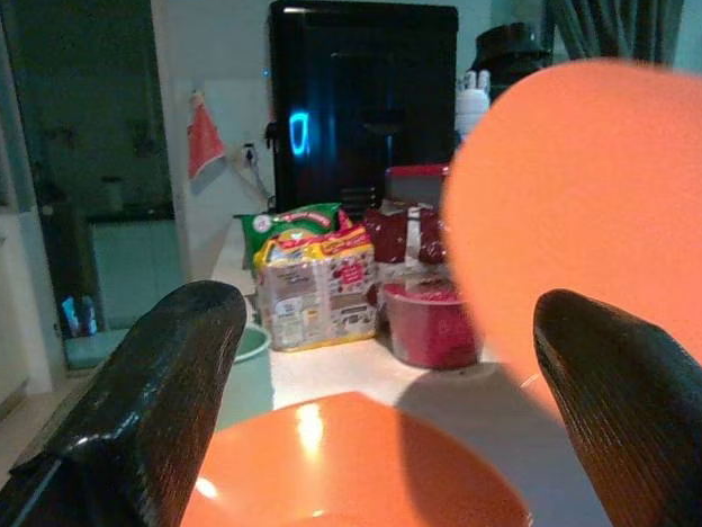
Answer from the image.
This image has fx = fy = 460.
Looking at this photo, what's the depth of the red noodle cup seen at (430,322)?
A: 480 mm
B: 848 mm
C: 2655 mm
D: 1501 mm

A: 480 mm

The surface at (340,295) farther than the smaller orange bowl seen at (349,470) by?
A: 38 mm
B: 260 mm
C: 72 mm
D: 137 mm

B: 260 mm

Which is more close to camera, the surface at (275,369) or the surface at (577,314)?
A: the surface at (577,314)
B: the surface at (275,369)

A: the surface at (577,314)

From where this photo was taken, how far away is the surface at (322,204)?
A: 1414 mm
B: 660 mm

B: 660 mm

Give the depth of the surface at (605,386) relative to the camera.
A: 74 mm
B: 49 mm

A: 74 mm

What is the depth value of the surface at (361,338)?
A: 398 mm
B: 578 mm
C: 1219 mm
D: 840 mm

B: 578 mm

